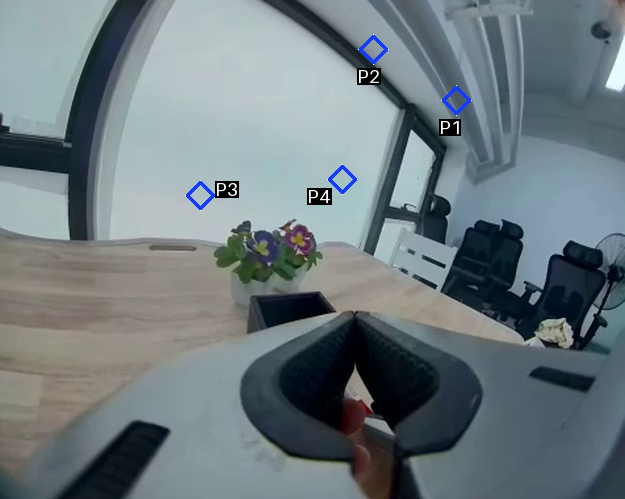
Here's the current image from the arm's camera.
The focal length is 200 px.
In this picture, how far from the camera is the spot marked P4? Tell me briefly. Around 117.3 cm.
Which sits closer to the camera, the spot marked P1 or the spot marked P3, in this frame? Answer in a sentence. The nearer one is the spot marked P3.
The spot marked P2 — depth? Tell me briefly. Close to 69.2 cm.
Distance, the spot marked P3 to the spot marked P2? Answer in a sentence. The distance is about 113.8 cm.
